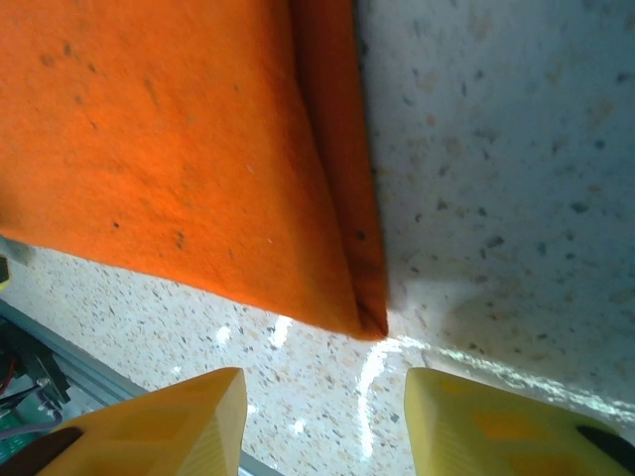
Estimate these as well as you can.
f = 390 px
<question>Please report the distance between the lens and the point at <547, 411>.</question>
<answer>Approx. 6.7 centimetres.</answer>
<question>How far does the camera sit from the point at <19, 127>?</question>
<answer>Approx. 15.2 centimetres.</answer>
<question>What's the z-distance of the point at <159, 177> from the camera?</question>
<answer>Approx. 11.9 centimetres.</answer>
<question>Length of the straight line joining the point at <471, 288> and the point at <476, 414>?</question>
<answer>Approx. 2.6 centimetres.</answer>
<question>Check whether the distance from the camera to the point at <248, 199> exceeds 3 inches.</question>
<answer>Yes.</answer>
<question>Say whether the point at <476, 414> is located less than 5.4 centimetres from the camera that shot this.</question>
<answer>No.</answer>
